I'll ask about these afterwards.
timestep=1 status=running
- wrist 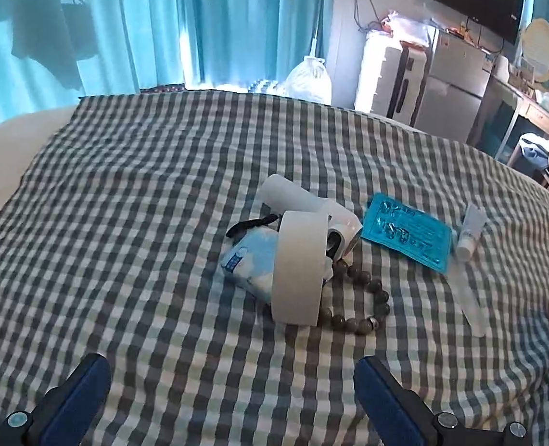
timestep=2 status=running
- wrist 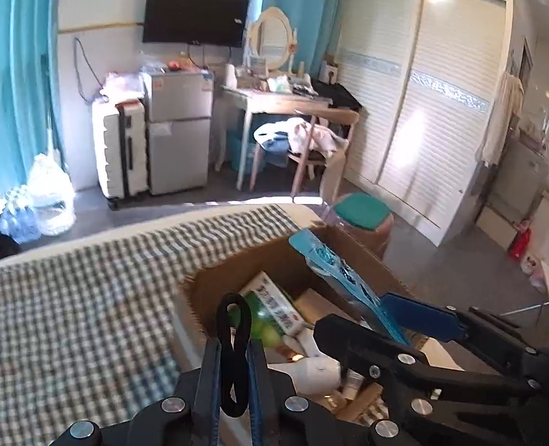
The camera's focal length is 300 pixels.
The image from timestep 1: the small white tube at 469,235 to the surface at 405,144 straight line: 163 millimetres
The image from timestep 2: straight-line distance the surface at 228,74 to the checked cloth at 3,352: 2042 millimetres
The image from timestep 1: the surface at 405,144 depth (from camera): 382 millimetres
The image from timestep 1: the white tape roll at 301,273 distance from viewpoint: 177 millimetres
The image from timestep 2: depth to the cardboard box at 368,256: 416 millimetres
